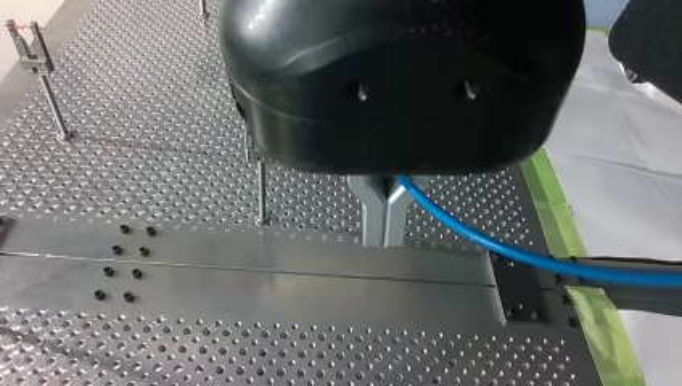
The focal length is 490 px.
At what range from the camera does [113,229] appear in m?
0.585

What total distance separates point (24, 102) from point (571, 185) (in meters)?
0.814

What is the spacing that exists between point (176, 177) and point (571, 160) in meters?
0.597

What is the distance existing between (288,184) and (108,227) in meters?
0.228

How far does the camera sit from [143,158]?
2.187ft

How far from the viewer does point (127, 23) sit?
88.3 centimetres

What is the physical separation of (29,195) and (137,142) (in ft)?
0.487

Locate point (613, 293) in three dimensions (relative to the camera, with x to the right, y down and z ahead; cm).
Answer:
(33.4, 11.2, 61.1)

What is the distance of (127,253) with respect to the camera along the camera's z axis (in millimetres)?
564

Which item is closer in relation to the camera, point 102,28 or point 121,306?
point 121,306

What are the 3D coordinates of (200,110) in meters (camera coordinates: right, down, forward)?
(-0.221, -0.143, 0.749)

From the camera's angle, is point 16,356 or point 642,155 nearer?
point 16,356

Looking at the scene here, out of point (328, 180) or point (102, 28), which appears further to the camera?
point (102, 28)

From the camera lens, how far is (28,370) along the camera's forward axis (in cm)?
46.5

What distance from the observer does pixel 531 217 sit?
67.8 cm

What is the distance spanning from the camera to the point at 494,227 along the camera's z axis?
0.658m

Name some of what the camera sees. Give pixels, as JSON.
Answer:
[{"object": "cable", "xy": [483, 243]}]

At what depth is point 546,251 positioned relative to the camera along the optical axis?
64.1cm
